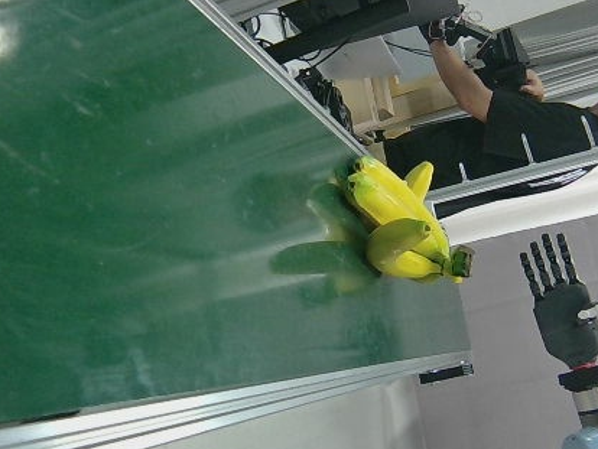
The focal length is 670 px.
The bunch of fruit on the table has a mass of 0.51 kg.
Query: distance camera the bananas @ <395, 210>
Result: 0.774 m
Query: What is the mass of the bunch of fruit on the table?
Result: The bunch of fruit has a mass of 0.51 kg.
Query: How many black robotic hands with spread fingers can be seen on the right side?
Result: Just one
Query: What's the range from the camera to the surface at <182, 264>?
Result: 0.344 m
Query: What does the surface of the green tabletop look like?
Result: It is smooth and glossy, with blurry reflections and a few faint scuffs.
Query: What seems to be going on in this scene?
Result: It looks like a robot is being set up or operated to handle the fruit on the table.
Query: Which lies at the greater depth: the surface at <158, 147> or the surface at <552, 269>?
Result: the surface at <552, 269>
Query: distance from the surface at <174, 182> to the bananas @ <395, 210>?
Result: 0.453 m
